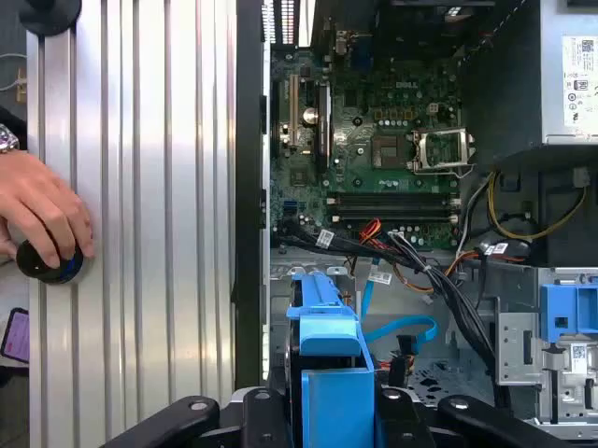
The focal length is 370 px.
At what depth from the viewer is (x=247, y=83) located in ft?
0.966

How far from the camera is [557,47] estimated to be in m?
0.319

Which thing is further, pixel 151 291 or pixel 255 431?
pixel 151 291

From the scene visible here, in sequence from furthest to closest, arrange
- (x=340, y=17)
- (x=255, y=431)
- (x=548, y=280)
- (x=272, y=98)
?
(x=272, y=98), (x=340, y=17), (x=548, y=280), (x=255, y=431)

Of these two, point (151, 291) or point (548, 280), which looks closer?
point (548, 280)

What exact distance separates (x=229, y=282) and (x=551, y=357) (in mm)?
342

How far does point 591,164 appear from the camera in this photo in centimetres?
39.2

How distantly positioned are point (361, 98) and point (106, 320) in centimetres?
42.4

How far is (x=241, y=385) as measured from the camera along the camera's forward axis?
28.9 centimetres

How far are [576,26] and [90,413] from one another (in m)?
0.664

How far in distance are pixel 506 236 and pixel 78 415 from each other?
0.571 metres

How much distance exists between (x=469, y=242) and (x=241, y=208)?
0.310 meters

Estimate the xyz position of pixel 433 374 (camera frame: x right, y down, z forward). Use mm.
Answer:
(163, 175, 440)

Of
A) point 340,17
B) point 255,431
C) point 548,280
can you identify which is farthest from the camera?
point 340,17

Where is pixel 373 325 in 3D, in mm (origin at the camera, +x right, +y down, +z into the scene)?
(97, 123, 468)

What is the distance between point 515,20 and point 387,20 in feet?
0.402

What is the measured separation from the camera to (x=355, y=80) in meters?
0.456

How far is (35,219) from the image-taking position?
1.278 ft

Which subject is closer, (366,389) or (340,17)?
(366,389)

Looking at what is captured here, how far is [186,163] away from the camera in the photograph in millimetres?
469

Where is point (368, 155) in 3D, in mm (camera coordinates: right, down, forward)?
(88, -89, 454)

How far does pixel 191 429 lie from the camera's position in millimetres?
96

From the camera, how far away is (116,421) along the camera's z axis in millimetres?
461
